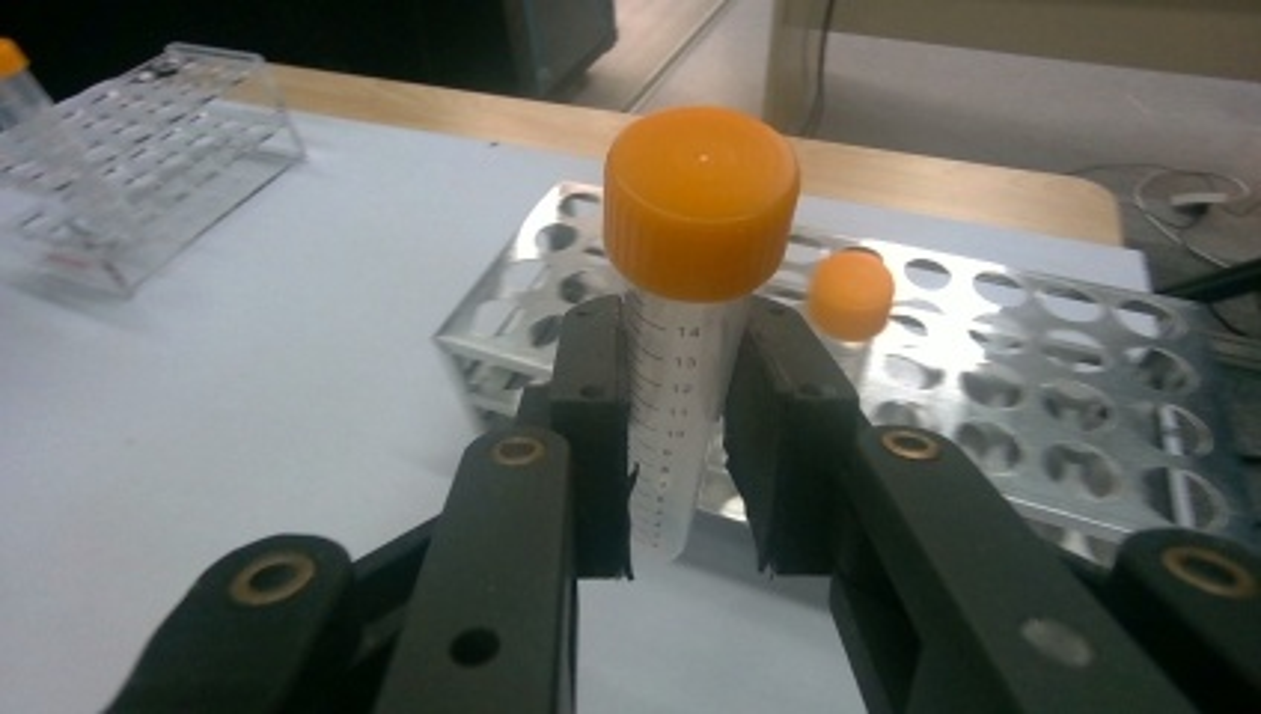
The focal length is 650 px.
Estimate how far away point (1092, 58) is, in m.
1.238
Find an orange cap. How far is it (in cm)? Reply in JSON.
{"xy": [703, 185], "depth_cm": 5.7}
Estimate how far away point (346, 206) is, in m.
0.416
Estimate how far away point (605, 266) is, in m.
0.243
